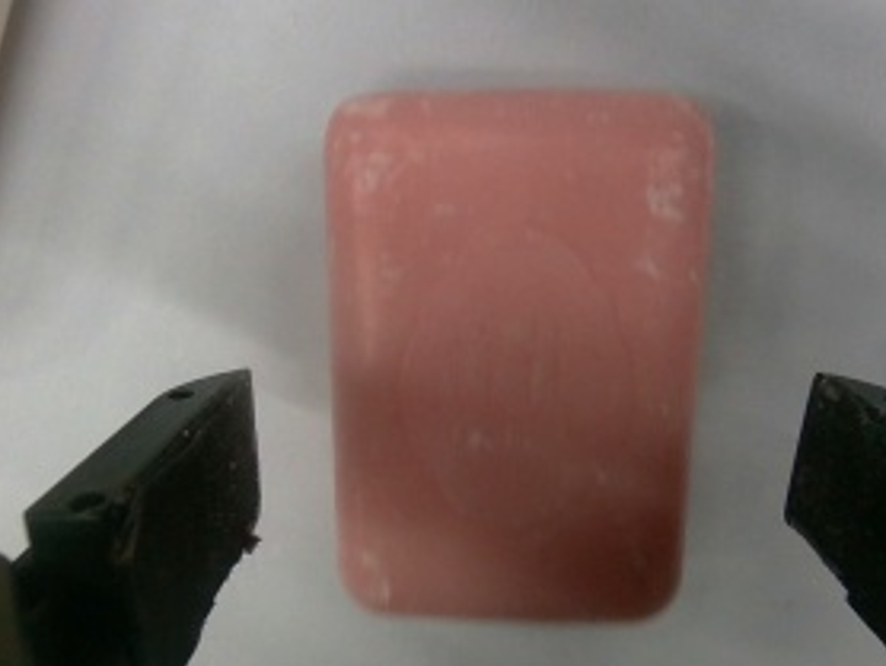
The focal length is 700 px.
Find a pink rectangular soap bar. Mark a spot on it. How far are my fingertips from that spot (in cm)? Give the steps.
Where the fingertips would meet: pixel (509, 422), depth ≈ 11.2 cm
Pink rectangular soap bar: pixel (514, 342), depth ≈ 9.3 cm
Forward = object depth − fingertip depth = 9.3 − 11.2 = -1.9 cm
Right of the fingertips ≈ -0.1 cm
Down from the fingertips ≈ -1.2 cm
Straight-line distance = √(forward² + right² + down²) = √((-1.9)² + (-0.1)² + (-1.2)²) = 2.2 cm
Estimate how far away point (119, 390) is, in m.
0.129
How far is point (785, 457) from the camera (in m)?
0.127
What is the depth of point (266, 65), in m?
0.115
